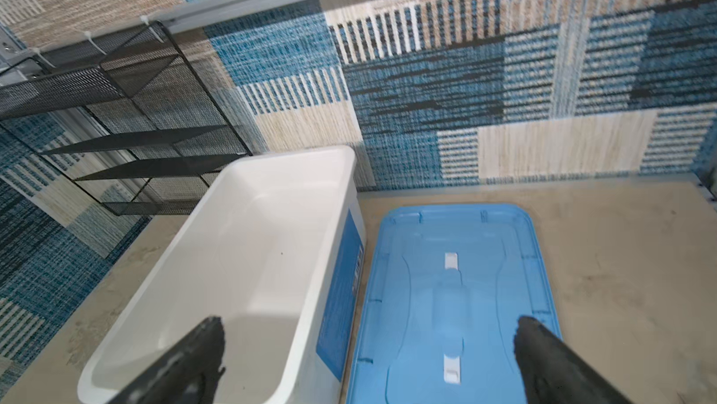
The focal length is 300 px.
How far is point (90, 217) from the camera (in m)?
0.702
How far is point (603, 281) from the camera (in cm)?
39.4
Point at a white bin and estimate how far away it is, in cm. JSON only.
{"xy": [246, 266], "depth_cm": 50.4}
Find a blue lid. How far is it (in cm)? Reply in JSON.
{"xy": [458, 272], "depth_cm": 44.7}
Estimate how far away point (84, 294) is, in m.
0.682
